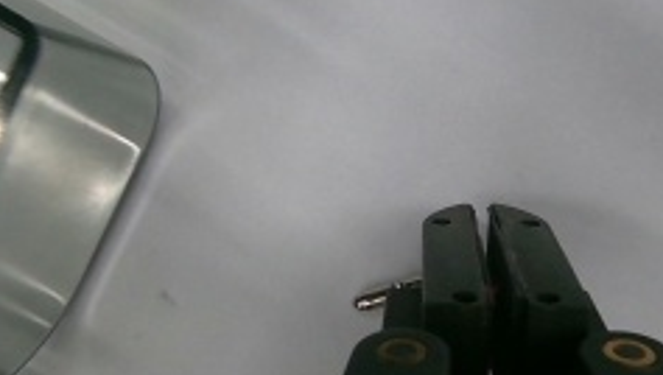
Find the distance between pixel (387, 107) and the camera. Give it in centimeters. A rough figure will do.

11 cm

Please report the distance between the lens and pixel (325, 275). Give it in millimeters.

115 mm

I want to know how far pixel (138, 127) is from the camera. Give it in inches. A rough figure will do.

5 in

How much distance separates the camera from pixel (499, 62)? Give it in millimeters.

108 mm

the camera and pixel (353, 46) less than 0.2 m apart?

Yep

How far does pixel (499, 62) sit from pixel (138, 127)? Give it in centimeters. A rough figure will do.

7 cm

